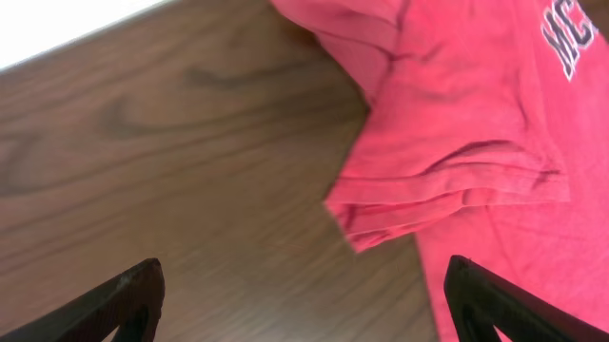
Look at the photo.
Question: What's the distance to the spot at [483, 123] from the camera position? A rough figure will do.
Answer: 23 centimetres.

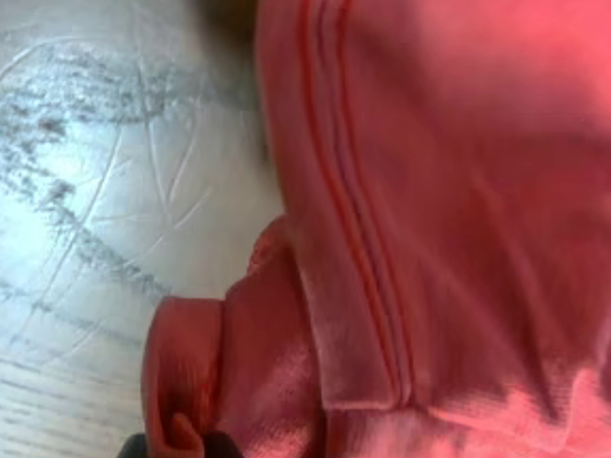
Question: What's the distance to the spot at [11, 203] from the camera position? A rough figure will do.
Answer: 13 centimetres.

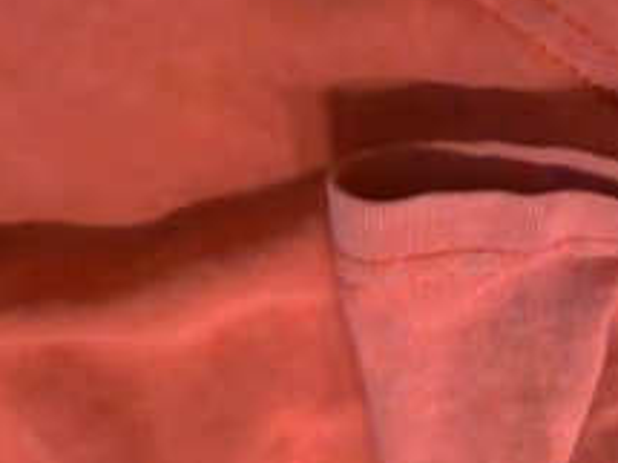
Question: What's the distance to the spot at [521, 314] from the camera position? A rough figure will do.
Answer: 17 centimetres.

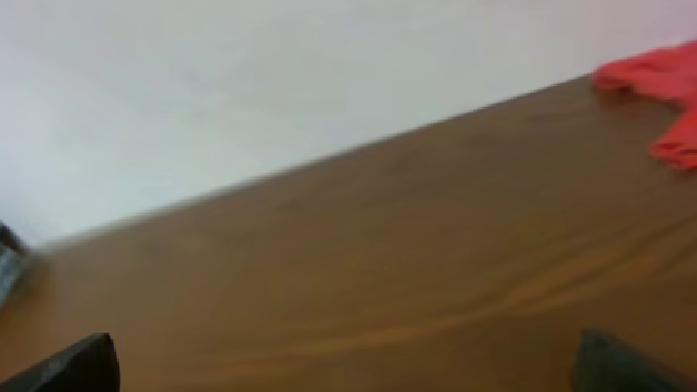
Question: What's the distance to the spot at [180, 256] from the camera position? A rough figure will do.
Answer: 52 centimetres.

